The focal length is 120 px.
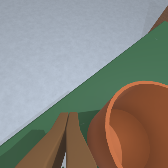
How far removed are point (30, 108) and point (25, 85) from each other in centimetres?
25.0

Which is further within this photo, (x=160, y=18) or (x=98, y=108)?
(x=160, y=18)

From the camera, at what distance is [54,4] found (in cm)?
183.9

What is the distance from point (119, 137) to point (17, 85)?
1.206m

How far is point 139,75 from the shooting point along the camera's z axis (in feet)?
0.723

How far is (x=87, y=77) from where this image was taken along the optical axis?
128.2 centimetres

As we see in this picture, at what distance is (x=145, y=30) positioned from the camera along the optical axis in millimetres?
1807

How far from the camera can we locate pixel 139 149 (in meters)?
0.158

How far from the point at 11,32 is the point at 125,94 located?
1764 mm

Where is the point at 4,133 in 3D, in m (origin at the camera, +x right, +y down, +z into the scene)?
(-0.644, 0.398, 0.933)

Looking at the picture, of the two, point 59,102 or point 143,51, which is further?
point 143,51

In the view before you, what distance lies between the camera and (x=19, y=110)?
3.375 ft

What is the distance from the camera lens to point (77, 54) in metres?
1.416

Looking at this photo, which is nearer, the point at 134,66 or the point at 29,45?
the point at 134,66

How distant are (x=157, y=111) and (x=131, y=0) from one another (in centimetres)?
265.3

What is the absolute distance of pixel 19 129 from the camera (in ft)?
3.153

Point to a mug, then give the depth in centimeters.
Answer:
(142, 128), 17.1 centimeters

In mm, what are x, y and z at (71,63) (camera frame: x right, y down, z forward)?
(-149, -240, 1348)
